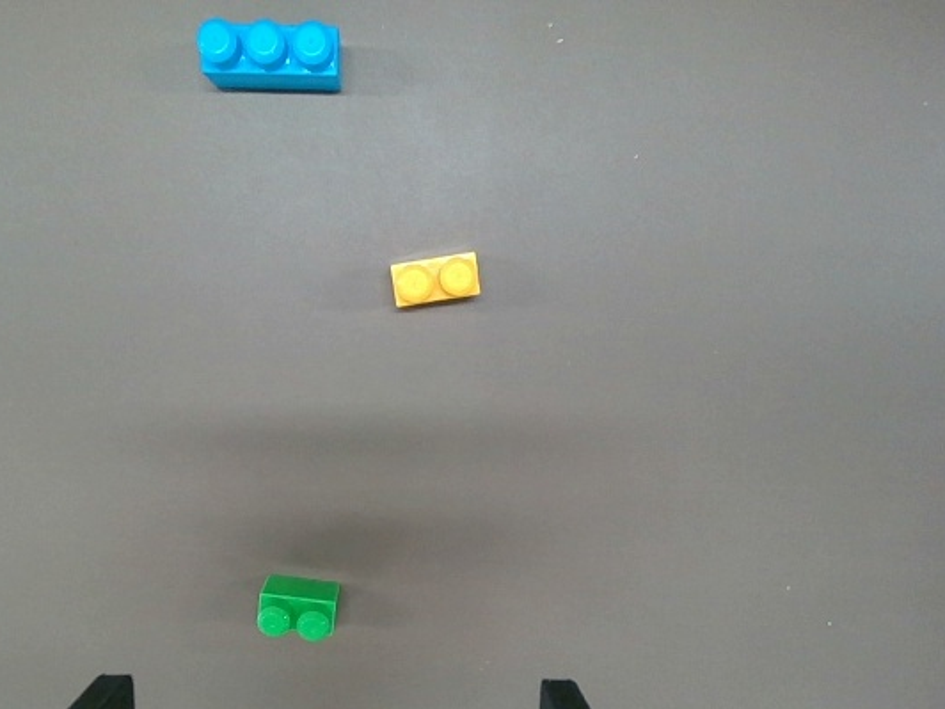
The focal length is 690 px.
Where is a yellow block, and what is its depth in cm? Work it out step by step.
Location: (432, 279)
Edges: (392, 287), (477, 273)
Apparent span = √((477 − 392)² + (287 − 273)²) = 86 px
Actual span ≈ 6.3 cm
Distance from the camera = focal length × actual span ÷ apparent span = 690 × 6.3 ÷ 86 = 50.5 cm
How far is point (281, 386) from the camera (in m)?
0.54
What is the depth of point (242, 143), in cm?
49.9
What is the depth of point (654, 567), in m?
0.57
